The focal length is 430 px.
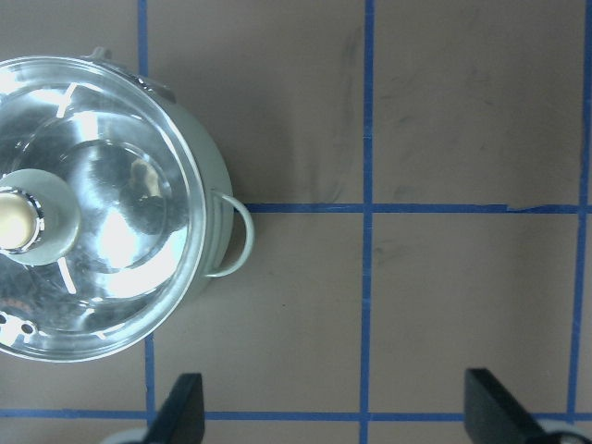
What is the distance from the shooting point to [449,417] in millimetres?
486

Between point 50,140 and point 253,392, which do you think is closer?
point 50,140

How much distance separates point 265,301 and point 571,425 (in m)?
0.38

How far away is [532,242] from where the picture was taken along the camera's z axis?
46.8 cm

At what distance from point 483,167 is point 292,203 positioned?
20.9 centimetres

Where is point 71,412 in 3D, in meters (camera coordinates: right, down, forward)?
(-0.264, 0.222, 0.488)

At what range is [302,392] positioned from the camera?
485 millimetres

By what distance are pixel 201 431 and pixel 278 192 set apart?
346mm

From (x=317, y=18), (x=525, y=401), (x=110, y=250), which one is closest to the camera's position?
(x=110, y=250)

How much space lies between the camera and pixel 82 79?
1.094ft

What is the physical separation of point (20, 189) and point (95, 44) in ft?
0.79

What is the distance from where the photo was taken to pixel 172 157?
35.0 cm

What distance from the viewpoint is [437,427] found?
487mm

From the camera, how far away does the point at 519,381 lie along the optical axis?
0.48 m

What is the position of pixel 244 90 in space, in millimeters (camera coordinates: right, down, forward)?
(-61, -138, 456)

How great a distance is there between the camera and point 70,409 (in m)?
0.49

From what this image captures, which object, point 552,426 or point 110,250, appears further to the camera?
point 552,426

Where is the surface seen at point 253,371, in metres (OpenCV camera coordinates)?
(-0.054, 0.172, 0.483)

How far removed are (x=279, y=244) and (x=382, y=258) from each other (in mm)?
114

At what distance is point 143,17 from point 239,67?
113 mm

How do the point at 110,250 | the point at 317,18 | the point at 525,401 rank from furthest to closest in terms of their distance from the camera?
1. the point at 525,401
2. the point at 317,18
3. the point at 110,250

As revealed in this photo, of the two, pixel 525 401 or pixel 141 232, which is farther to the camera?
pixel 525 401

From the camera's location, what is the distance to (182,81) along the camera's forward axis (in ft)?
1.50
